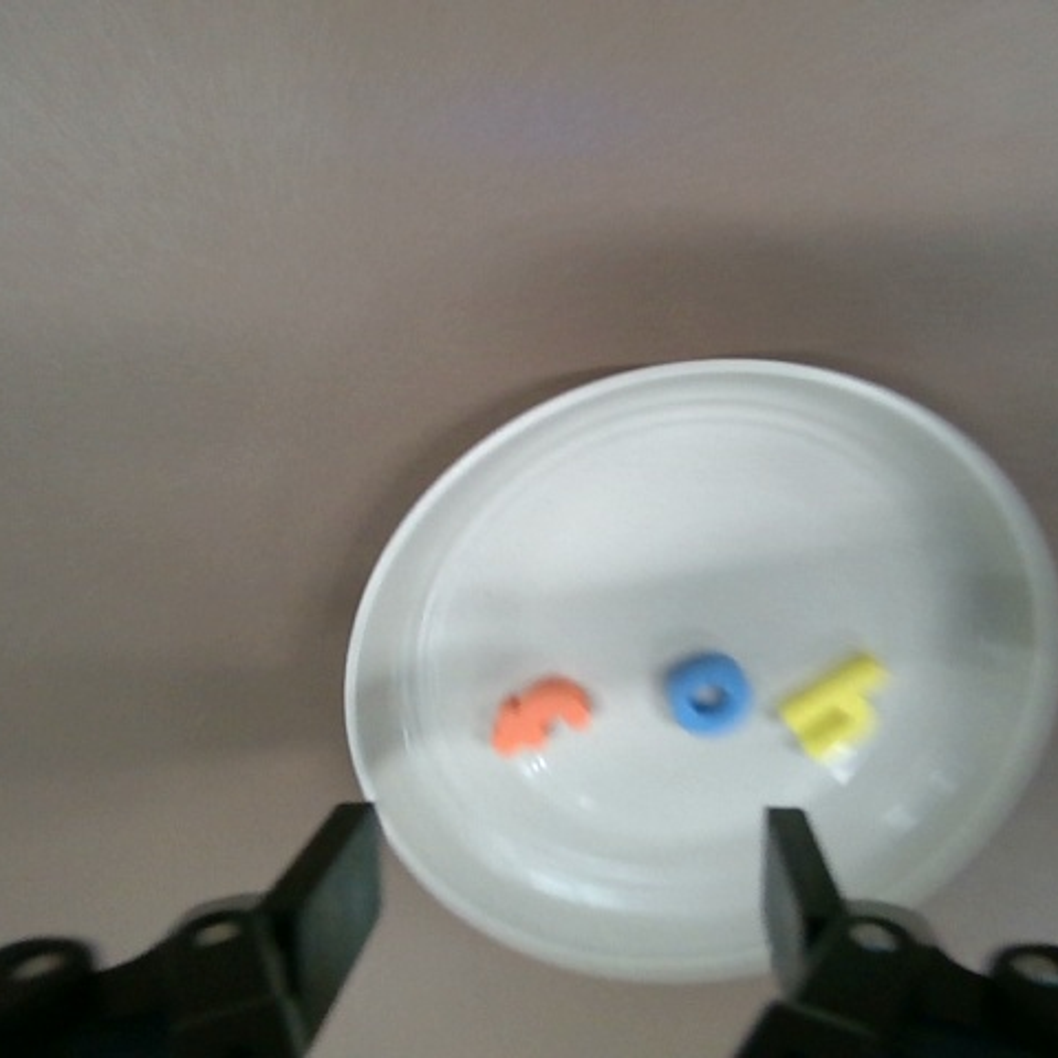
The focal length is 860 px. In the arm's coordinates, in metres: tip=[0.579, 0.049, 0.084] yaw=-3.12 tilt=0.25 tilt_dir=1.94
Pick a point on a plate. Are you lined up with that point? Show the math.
Plate: pixel (787, 519)
Going straight down, the gripper lands at: (565, 631)
Error right in the image ≈ 0.064 m
Error up in the image ≈ 0.032 m
Image right, in the arm's axes = (cos(yaw), sin(yaw)) = (cos(-3.12), sin(-3.12)) = (-1.000, -0.022)
Image up, in the arm's axes = (-sin(yaw), cos(yaw)) = (0.022, -1.000)
Move = error right × image right + error up × image up = 0.064 × (-1.000, -0.022) + 0.032 × (0.022, -1.000) = (-0.063, -0.033) m
Target = tip + move = (0.579, 0.049) + (-0.063, -0.033) = (0.516, 0.016) m
Distance to move = √((-0.063)² + (-0.033)²) = 0.071 m
Lined up (within 0.02 m)? 0.071 ≥ 0.02, so no
